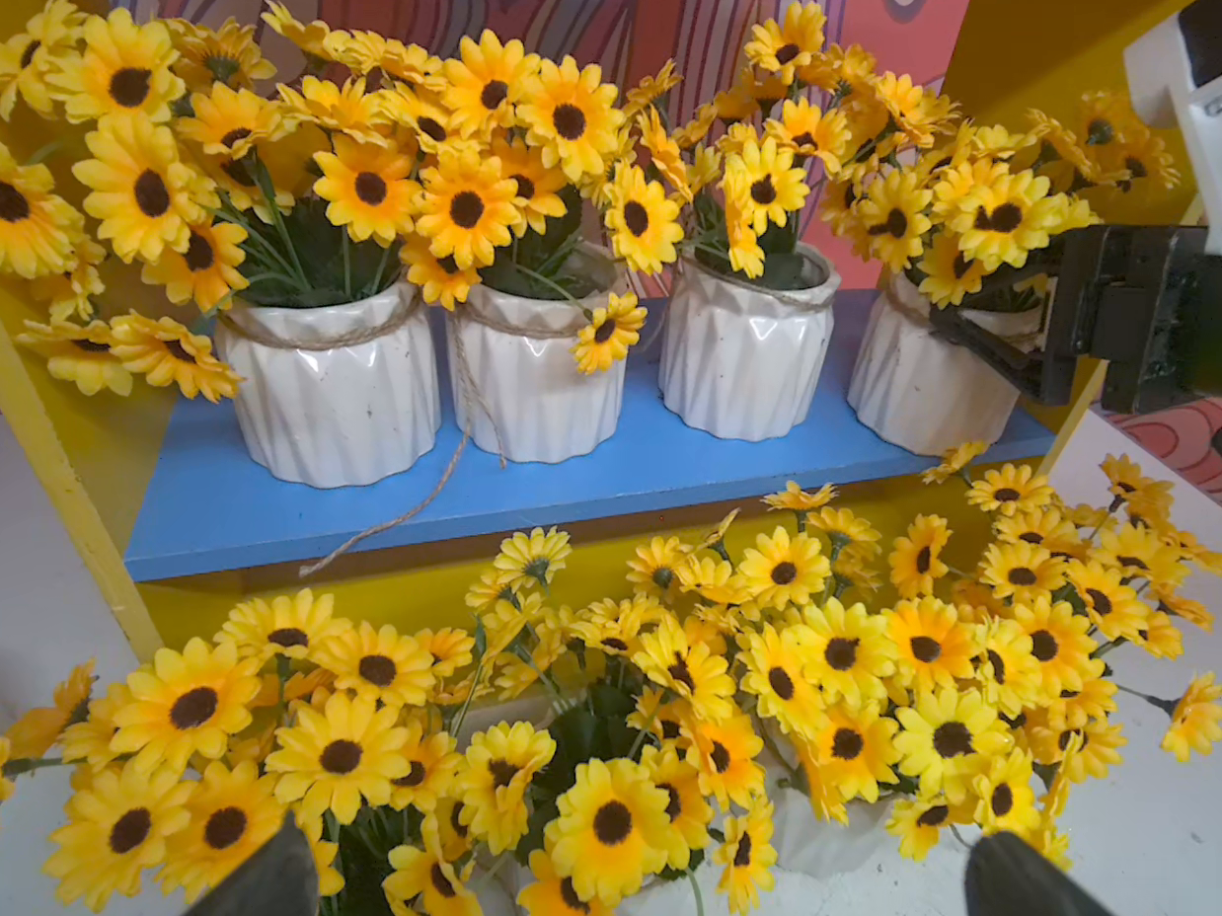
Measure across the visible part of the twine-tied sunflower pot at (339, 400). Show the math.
Physical size ≈ 7.7 cm
Opposite edges: (320, 307), (342, 485)
Apparent size = √((342 - 320)² + (485 - 307)²) = 179 px
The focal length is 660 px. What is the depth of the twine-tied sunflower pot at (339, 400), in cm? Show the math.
Depth = focal length × physical size / apparent size = 660 × 7.7 / 179 = 28.4 cm
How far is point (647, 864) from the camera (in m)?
0.20
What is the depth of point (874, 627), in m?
0.25
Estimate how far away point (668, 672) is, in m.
0.22
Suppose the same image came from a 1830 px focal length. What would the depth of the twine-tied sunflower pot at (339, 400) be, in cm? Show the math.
Depth = focal length × physical size / apparent size = 1830 × 7.7 / 179 = 78.7 cm
